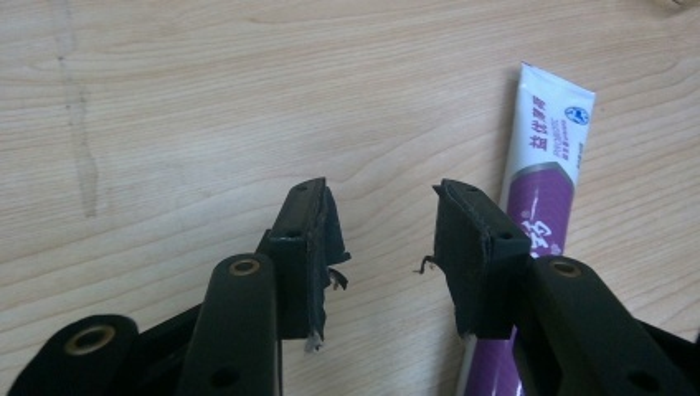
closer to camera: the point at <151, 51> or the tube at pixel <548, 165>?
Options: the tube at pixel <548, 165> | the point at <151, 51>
the tube at pixel <548, 165>
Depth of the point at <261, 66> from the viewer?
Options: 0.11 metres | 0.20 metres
0.20 metres
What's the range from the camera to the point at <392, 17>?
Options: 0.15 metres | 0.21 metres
0.21 metres
